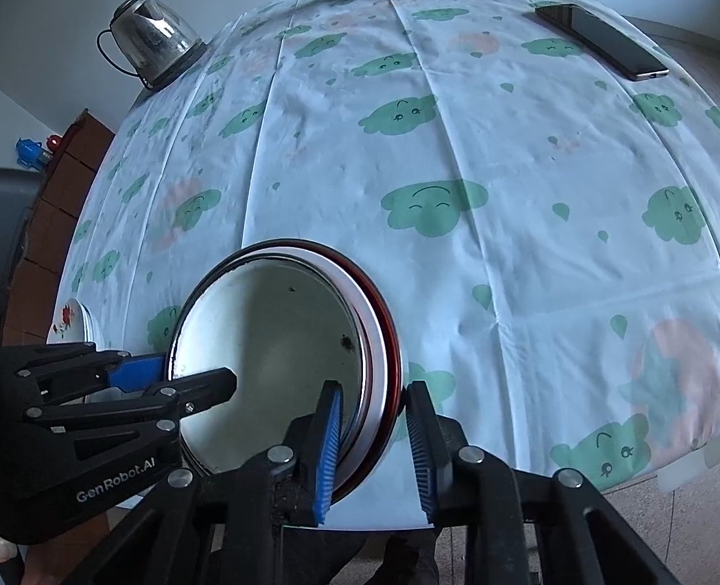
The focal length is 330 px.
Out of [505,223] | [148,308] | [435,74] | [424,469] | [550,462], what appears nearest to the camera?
[424,469]

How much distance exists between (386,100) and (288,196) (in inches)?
4.78

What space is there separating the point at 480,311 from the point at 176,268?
0.849ft

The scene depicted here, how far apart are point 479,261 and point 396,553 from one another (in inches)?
31.32

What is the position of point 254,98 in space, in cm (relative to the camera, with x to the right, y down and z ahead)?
(-12.9, -23.6, 33.9)

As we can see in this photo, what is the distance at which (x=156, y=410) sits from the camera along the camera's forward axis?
103mm

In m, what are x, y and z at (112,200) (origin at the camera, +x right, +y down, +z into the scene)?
(-0.399, -0.152, 0.410)

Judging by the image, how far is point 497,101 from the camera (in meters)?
0.218

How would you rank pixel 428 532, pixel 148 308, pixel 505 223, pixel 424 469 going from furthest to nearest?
1. pixel 428 532
2. pixel 148 308
3. pixel 505 223
4. pixel 424 469

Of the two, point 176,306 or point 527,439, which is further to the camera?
point 176,306

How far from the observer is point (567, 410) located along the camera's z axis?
13.9cm

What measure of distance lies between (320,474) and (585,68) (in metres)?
0.360

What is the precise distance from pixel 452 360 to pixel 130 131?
73.7 cm

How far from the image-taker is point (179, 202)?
31.4 centimetres

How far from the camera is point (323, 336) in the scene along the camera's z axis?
0.165 metres

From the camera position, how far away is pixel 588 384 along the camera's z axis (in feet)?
0.457

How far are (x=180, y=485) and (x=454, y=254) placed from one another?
0.175 meters

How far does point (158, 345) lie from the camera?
0.829 ft

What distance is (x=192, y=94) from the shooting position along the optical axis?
1.410 ft

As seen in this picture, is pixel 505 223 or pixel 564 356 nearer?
pixel 564 356

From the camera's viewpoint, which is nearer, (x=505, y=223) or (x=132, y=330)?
(x=505, y=223)

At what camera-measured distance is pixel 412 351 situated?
179mm

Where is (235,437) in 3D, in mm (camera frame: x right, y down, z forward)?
(-64, 73, 148)
